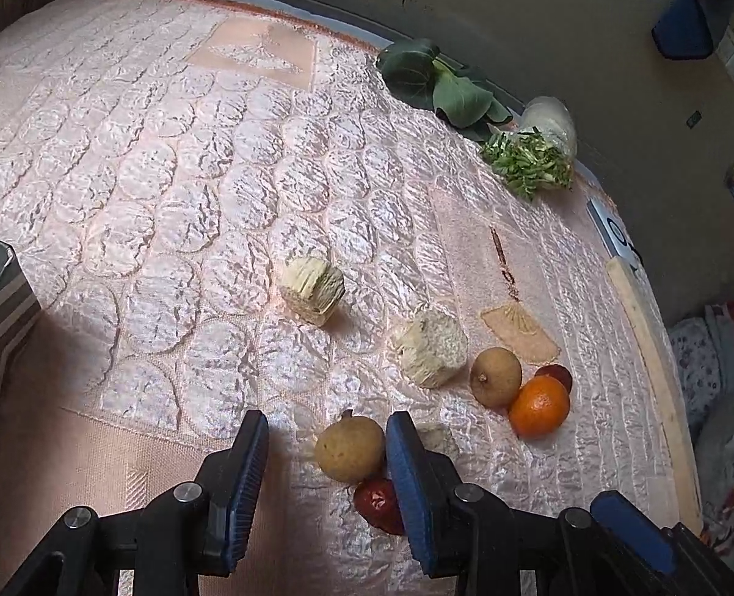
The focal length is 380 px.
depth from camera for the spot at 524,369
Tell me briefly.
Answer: Close to 20 cm.
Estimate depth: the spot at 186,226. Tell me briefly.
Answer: Somewhere near 15 cm.
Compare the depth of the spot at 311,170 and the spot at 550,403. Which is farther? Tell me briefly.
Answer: Looks like the spot at 311,170.
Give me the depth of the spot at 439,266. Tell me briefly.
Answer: 21 cm, roughly.
